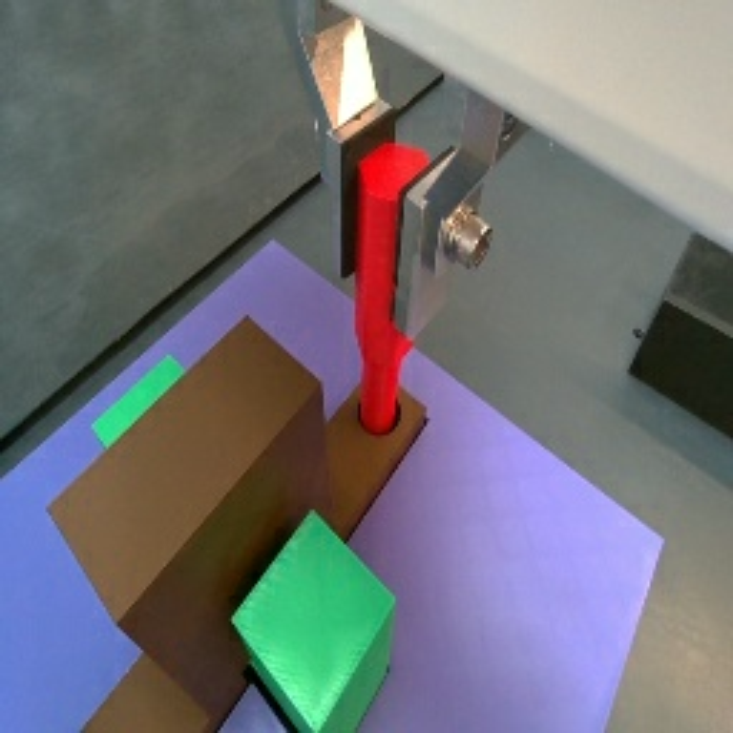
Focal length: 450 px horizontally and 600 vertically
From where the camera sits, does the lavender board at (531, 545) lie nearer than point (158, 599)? nope
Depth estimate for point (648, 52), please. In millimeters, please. ~57 mm
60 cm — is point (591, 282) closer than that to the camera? yep
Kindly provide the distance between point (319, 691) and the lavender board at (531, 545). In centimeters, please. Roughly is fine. ~11 cm
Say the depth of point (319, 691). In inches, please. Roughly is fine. ~4 in
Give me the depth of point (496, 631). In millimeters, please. ~161 mm
